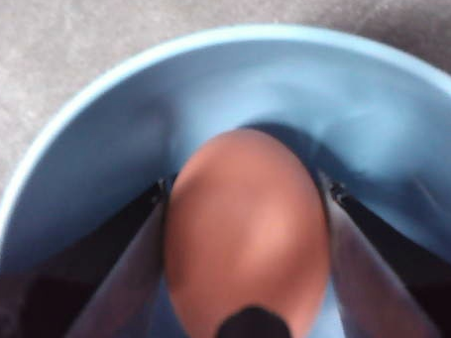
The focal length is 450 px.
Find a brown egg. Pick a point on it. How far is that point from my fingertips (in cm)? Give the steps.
Where the fingertips would meet: at (246, 193), depth ≈ 13.4 cm
Brown egg: at (246, 237), depth ≈ 10.4 cm
Forward = object depth - fingertip depth = 10.4 - 13.4 = -3.0 cm
Right of the fingertips ≈ 0.0 cm
Down from the fingertips ≈ 0.5 cm
Total distance = √(forward² + right² + down²) = √((-3.0)² + 0.0² + 0.5²) = 3.0 cm
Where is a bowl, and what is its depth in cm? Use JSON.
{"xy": [370, 115], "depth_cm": 11.2}
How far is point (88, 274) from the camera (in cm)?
8.0
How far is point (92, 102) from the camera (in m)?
0.096
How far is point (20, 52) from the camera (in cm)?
16.5
